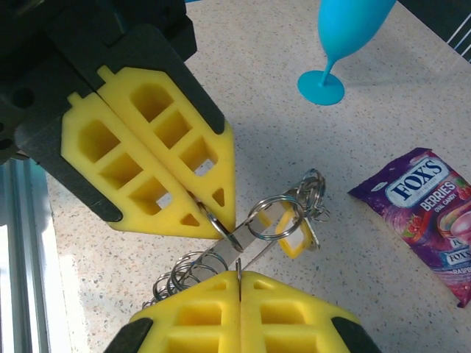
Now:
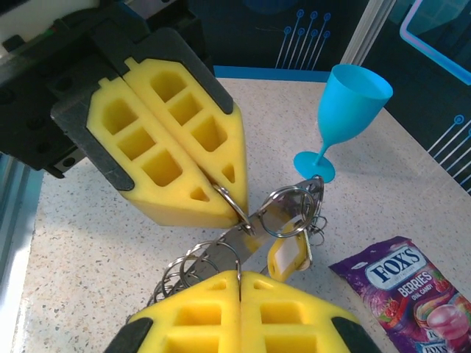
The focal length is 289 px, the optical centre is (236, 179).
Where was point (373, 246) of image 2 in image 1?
[392, 163]
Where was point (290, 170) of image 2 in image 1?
[295, 96]
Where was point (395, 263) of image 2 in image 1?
[416, 178]
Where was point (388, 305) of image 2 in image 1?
[411, 222]
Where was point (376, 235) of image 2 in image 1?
[394, 151]
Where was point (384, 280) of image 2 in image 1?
[406, 198]
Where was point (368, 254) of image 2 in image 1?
[387, 172]
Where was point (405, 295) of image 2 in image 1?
[427, 209]
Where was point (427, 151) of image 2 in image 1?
[446, 43]
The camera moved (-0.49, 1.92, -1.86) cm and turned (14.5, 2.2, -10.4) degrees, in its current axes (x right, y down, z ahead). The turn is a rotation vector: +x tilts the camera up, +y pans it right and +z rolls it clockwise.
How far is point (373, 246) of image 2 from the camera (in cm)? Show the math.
Same point in image 1: (392, 163)
Lens distortion: small
Without the rotation = (392, 163) rotated by (-14.5, -2.2, 10.4) degrees = (376, 264)
Disparity in y = 264 - 246 = 18 px
Pixels from centre = 264 - 179 = 85 px
Depth = (focal length * move down - pixels from centre * move ahead) / disparity = (289 * 1.92 - 85 * (-1.86)) / 18 = (554.88 - (-158.1)) / 18 = 712.98 / 18 = 39.6 cm
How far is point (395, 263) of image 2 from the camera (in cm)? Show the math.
Same point in image 1: (416, 178)
Lens distortion: small
Without the rotation = (416, 178) rotated by (-14.5, -2.2, 10.4) degrees = (399, 284)
Disparity in y = 284 - 263 = 21 px
Pixels from centre = 284 - 179 = 105 px
Depth = (focal length * move down - pixels from centre * move ahead) / disparity = (289 * 1.92 - 105 * (-1.86)) / 21 = (554.88 - (-195.3)) / 21 = 750.18 / 21 = 35.7 cm
